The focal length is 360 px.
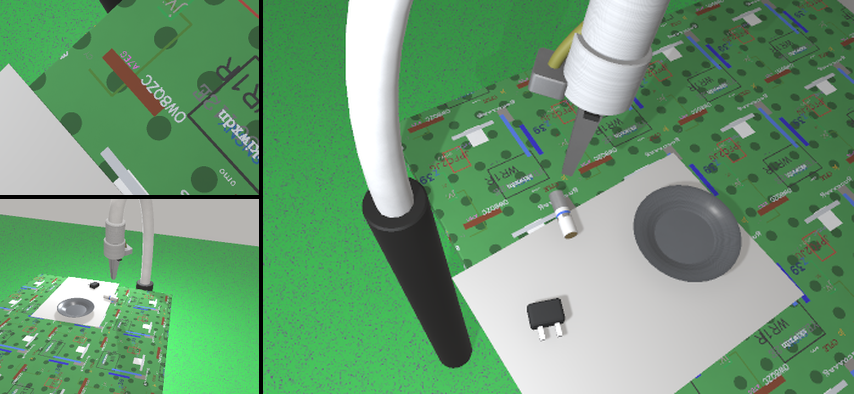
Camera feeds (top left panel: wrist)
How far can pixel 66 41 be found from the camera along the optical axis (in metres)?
1.161

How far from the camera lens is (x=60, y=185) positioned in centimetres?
24.4

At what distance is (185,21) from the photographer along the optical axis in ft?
0.832

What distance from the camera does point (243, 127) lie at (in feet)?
0.743

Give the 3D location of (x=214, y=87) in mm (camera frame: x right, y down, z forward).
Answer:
(56, -6, 237)

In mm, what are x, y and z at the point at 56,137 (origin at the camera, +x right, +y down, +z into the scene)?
(-52, 28, 254)

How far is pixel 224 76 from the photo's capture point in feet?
0.779

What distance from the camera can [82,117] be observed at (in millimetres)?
254

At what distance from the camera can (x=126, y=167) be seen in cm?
23.8

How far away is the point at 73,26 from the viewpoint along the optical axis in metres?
1.169

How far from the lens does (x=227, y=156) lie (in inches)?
8.82
